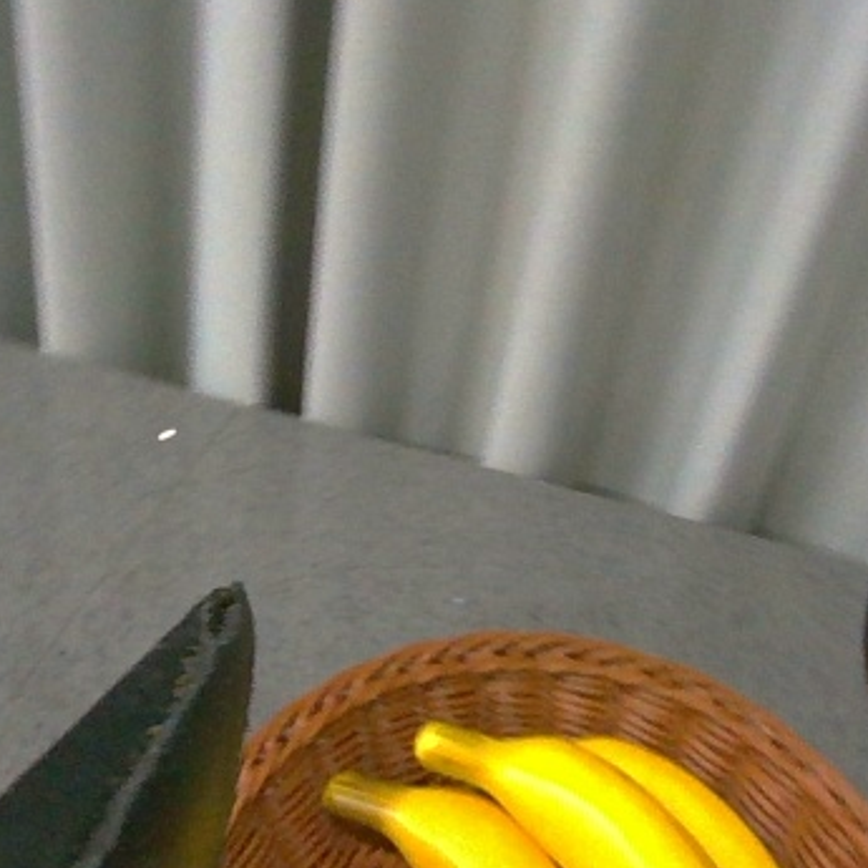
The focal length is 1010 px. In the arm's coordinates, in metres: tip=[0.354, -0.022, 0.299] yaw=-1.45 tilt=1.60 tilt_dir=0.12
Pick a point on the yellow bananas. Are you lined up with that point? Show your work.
Yellow bananas: at (607, 854)
Where the gripper would land if lowered straight down: below the picture
Error right in the picture: about 0.071 m
Error up in the picture: about 0.138 m
Picture right, in the arm's axes = (cos(yaw), sin(yaw)) = (cos(-1.45), sin(-1.45)) = (0.121, -0.993)
Picture up, in the arm's axes = (-sin(yaw), cos(yaw)) = (0.993, 0.121)
Move = error right * picture right + error up * picture up = 0.071 * (0.121, -0.993) + 0.138 * (0.993, 0.121) = (0.146, -0.054) m
Target = tip + move = (0.354, -0.022) + (0.146, -0.054) = (0.500, -0.076) m
Length of the move = sqrt(0.146^2 + (-0.054)^2) = 0.156 m
Lined up (within 0.02 m)? 0.156 >= 0.02, so no
